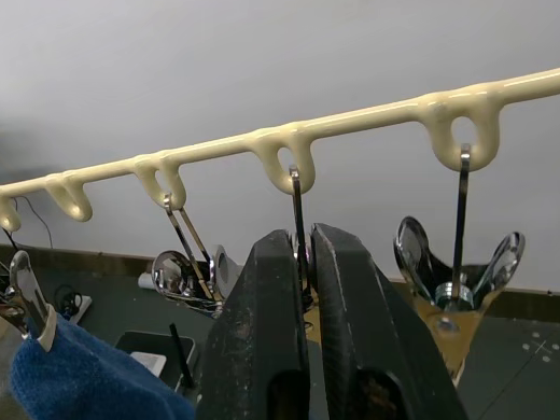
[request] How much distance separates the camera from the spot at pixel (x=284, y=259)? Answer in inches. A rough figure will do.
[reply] It's roughly 3in from the lens.
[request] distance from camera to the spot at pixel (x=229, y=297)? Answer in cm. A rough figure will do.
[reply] The camera is 8cm from the spot at pixel (x=229, y=297).
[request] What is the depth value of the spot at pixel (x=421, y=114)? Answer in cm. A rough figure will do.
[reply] Its depth is about 11cm.
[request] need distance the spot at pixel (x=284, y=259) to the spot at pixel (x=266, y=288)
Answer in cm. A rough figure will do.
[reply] Straight line: 1cm.
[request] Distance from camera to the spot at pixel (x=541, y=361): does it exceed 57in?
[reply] No.
